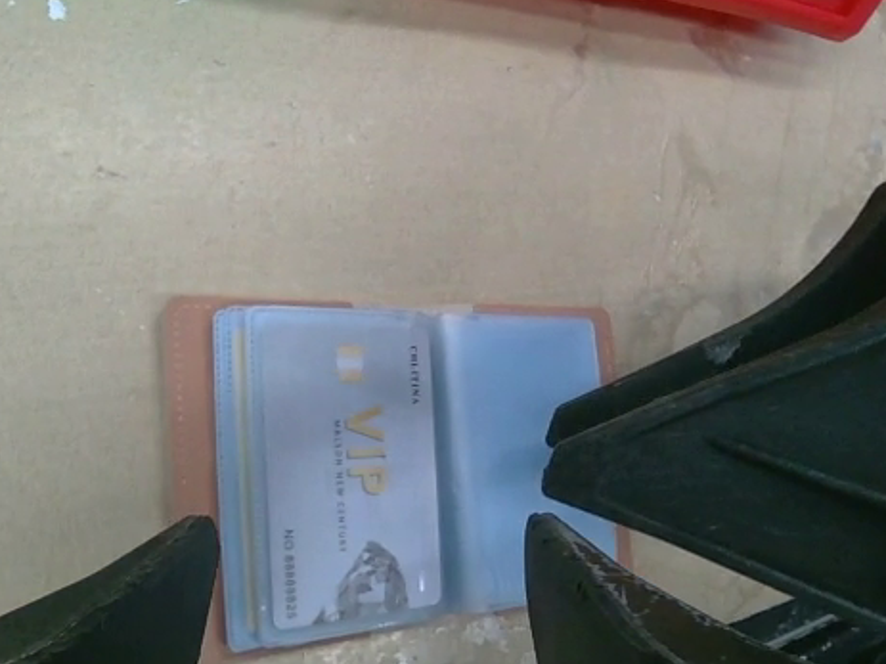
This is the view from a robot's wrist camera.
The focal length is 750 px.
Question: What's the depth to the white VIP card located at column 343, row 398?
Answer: 21.9cm

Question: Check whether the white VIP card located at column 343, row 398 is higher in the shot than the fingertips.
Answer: yes

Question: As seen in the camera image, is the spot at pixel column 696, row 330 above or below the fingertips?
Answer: above

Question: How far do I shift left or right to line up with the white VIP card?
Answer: left: 1.1cm

